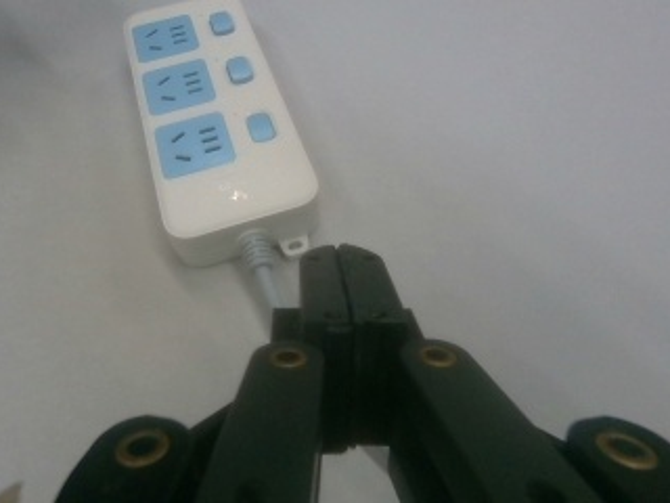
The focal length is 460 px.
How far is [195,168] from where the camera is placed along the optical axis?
20.3cm

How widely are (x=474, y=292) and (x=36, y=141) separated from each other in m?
0.250

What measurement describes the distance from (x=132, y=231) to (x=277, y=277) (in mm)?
78

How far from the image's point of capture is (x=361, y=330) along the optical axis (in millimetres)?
82

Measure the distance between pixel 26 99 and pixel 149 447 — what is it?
0.943 ft

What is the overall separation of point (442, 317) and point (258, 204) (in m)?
0.095

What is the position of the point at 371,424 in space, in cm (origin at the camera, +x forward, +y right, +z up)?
(8.2, 0.6, -3.1)

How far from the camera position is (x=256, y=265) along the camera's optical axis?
0.194 m

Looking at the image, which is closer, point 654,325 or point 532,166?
point 654,325

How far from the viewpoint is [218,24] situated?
251 mm

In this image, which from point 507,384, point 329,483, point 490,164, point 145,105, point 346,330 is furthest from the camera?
point 490,164

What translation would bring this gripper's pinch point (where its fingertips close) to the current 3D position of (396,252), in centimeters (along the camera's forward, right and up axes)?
(10.8, 3.0, 0.6)

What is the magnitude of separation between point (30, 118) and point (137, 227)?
11.0 cm

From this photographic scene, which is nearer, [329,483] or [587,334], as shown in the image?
[329,483]

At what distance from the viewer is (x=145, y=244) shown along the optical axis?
217 mm

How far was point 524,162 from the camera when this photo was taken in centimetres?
24.8

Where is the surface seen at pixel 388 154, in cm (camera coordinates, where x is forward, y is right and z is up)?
(24.8, 2.8, 5.2)

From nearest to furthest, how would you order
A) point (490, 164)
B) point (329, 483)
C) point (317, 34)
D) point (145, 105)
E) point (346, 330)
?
point (346, 330)
point (329, 483)
point (145, 105)
point (490, 164)
point (317, 34)

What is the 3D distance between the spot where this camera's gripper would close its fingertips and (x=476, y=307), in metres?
0.116

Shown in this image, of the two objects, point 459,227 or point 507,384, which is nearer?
point 507,384

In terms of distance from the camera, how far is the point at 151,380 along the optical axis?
0.186 m

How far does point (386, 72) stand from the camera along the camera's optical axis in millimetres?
279

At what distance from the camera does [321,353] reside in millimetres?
75

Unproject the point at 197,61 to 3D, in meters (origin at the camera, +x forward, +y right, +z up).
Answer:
(0.238, -0.074, 0.102)

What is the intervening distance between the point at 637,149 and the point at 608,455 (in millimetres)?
248

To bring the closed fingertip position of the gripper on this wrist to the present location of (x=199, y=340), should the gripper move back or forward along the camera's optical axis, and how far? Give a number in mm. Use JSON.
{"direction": "forward", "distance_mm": 82}

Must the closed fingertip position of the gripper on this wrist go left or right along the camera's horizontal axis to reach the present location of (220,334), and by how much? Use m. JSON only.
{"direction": "left", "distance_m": 0.050}
